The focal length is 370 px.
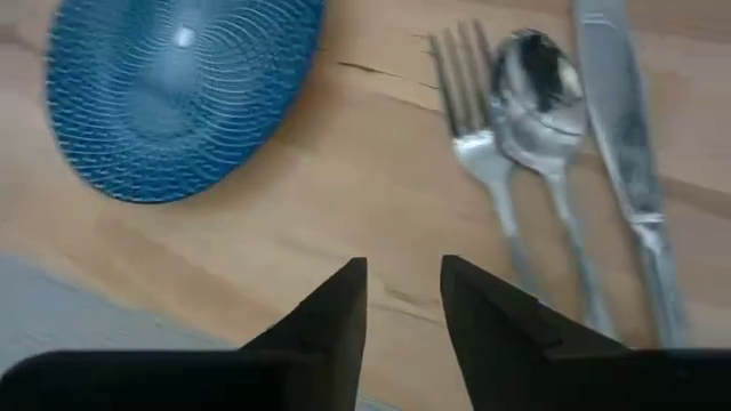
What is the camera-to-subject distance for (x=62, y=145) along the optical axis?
9.66 inches

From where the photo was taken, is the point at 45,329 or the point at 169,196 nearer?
the point at 169,196

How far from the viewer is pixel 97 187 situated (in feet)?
0.760

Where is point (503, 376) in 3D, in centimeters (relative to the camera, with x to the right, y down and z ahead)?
(2.5, 3.1, 6.8)

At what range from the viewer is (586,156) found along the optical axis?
0.532ft

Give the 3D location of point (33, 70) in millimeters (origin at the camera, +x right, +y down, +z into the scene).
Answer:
(-275, -113, 303)

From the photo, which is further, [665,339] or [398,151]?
[398,151]

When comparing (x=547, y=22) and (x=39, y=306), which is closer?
(x=547, y=22)

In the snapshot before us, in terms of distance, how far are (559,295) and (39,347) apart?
1.114 ft

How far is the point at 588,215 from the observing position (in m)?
0.160

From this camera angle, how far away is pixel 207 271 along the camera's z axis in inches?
8.74

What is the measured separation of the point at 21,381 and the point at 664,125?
0.664 ft

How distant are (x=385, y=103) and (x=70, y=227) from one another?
246 millimetres

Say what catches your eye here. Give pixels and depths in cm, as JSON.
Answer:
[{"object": "plate", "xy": [173, 91], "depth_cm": 23.7}, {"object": "fork", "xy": [479, 114], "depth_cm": 18.0}]

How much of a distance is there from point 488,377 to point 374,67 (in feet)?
0.555

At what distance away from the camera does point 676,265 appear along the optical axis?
0.481 ft

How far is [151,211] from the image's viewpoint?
9.53 inches

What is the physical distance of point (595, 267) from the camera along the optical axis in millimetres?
156
